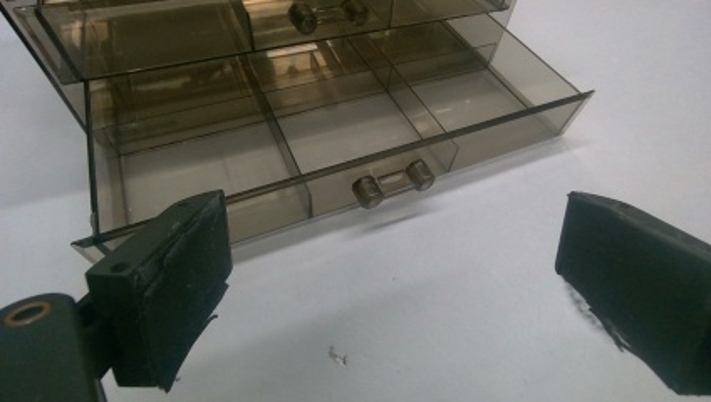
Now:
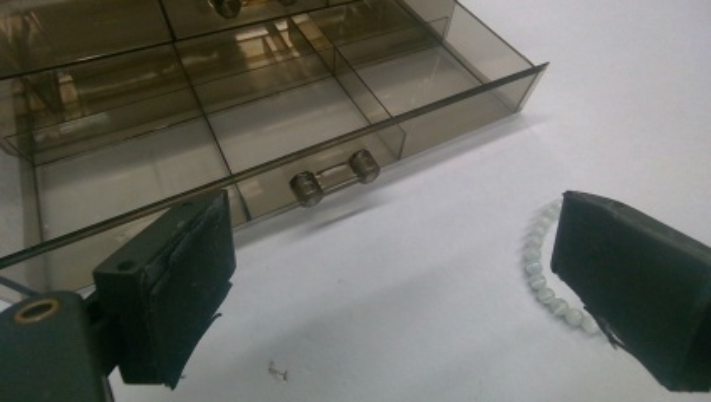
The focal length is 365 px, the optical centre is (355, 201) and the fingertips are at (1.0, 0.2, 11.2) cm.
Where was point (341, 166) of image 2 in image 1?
[399, 173]
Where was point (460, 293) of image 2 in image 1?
[506, 298]
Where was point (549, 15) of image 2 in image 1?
[590, 46]
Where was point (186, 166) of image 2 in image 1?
[253, 165]
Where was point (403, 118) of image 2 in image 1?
[457, 133]
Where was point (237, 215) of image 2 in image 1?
[301, 211]
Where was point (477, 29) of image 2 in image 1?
[524, 55]
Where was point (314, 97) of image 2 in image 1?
[369, 110]
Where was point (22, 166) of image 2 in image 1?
[109, 155]
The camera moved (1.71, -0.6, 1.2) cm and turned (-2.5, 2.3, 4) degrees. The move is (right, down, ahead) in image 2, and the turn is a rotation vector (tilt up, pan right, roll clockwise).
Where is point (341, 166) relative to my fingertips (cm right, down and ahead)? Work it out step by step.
In image 1: (399, 173)
Lens distortion: small
Corrected for the turn = (399, 173) rotated by (2.5, -2.3, -4) degrees = (382, 155)
Parallax in x = 382 - 341 = 41 px
Pixels from centre = 382 - 355 = 27 px
Depth = (focal length * move right - pixels from centre * move ahead) / parallax = (365 * 1.71 - 27 * 1.2) / 41 = (624.15 - 32.4) / 41 = 591.75 / 41 = 14.4 cm
Right of the camera = (x - centre x) * depth / focal length = (341 - 355) * 14.4 / 365 = -0.6 cm
Down from the camera = (y - centre y) * depth / focal length = (166 - 201) * 14.4 / 365 = -1.4 cm
Offset = (right, down, depth) - fingertips = (-0.6, -1.4, 14.4) - (1.0, 0.2, 11.2) = (-1.6, -1.6, 3.2) cm
Between the fingers? no
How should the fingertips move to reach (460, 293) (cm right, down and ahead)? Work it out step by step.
In image 1: (506, 298)
Lens distortion: small
Corrected for the turn = (506, 298) rotated by (2.5, -2.3, -4) degrees = (493, 270)
Parallax in x = 493 - 460 = 33 px
Pixels from centre = 493 - 355 = 138 px
Depth = (focal length * move right - pixels from centre * move ahead) / parallax = (365 * 1.71 - 138 * 1.2) / 33 = (624.15 - 165.6) / 33 = 458.55 / 33 = 13.9 cm
Right of the camera = (x - centre x) * depth / focal length = (460 - 355) * 13.9 / 365 = 4.0 cm
Down from the camera = (y - centre y) * depth / focal length = (293 - 201) * 13.9 / 365 = 3.5 cm
Offset = (right, down, depth) - fingertips = (4.0, 3.5, 13.9) - (1.0, 0.2, 11.2) = (3.0, 3.3, 2.7) cm
Between the fingers? no
